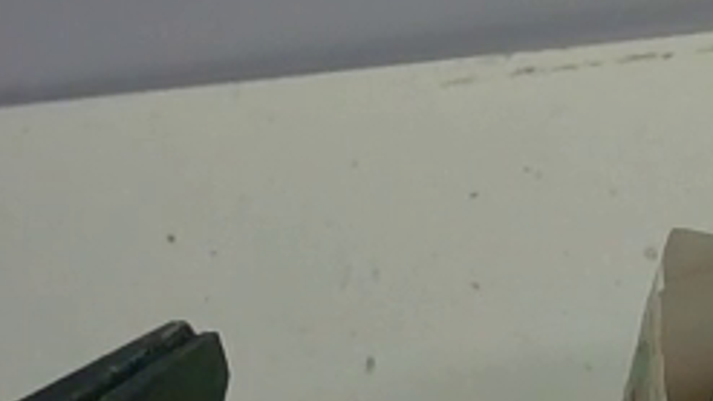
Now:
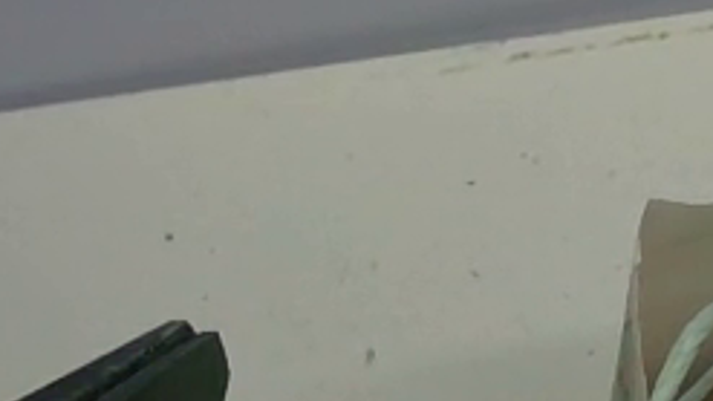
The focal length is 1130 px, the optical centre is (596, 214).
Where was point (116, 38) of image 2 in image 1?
[124, 38]
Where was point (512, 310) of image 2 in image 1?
[512, 323]
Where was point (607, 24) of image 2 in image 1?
[612, 41]
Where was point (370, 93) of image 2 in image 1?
[375, 102]
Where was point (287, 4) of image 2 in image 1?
[296, 10]
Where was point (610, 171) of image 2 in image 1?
[612, 188]
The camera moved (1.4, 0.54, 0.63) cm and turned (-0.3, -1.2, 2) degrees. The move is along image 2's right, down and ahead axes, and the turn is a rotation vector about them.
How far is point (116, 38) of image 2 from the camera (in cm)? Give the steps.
In image 1: (124, 38)
Lens distortion: small
Corrected for the turn = (124, 38) rotated by (0.3, 1.2, -2) degrees = (145, 50)
Disparity in x = 145 - 116 = 29 px
Pixels from centre = 145 - 596 = -451 px
Depth = (focal length × move right - pixels from centre × move ahead) / disparity = (1130 × 1.4 - (-451) × 0.63) / 29 = (1582 - (-284.13)) / 29 = 1866.13 / 29 = 64.3 cm
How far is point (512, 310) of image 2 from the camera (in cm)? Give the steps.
In image 1: (512, 323)
Lens distortion: small
Corrected for the turn = (512, 323) rotated by (0.3, 1.2, -2) degrees = (540, 319)
Disparity in x = 540 - 512 = 28 px
Pixels from centre = 540 - 596 = -56 px
Depth = (focal length × move right - pixels from centre × move ahead) / disparity = (1130 × 1.4 - (-56) × 0.63) / 28 = (1582 - (-35.28)) / 28 = 1617.28 / 28 = 57.8 cm
